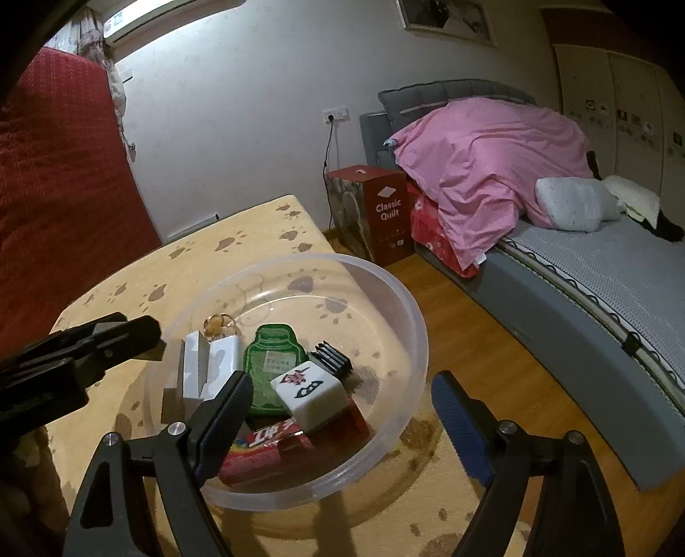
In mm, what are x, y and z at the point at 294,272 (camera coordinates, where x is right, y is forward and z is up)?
(-51, 274, 31)

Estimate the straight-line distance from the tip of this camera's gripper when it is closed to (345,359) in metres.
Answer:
0.05

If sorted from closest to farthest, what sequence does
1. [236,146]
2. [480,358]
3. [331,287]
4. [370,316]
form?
[370,316], [331,287], [480,358], [236,146]

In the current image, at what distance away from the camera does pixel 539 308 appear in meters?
0.76

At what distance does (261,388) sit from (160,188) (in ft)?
5.99

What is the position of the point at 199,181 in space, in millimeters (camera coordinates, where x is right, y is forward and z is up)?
(-938, 1403, 785)

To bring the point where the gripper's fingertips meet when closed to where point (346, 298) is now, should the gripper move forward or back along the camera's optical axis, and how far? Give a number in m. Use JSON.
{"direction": "forward", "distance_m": 0.121}

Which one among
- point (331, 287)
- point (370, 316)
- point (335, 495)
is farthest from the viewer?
point (331, 287)

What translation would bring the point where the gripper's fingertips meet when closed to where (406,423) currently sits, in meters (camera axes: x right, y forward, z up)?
(0.031, -0.007, -0.025)

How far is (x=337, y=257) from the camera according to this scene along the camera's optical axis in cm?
25.0

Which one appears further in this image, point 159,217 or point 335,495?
point 159,217

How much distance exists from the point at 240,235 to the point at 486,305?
1053 millimetres

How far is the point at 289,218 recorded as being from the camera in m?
0.44

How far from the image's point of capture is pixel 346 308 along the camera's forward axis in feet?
0.79

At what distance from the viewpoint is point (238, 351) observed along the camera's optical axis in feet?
0.64

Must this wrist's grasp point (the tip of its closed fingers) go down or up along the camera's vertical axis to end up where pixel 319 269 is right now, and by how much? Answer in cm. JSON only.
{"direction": "up", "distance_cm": 7.0}

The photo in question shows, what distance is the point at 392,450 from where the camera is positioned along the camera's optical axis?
0.14 metres

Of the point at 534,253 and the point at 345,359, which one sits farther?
the point at 534,253

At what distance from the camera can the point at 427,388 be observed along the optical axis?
0.17 metres

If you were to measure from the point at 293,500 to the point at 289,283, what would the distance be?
223mm

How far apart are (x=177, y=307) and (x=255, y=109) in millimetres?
1586

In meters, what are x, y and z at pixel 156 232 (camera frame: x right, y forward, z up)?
(-1.281, 1.433, 0.481)

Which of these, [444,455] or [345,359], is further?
[345,359]

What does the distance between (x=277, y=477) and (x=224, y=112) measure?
5.968ft

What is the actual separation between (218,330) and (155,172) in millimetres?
1736

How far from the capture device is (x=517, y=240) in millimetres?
840

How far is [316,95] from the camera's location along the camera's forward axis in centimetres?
132.5
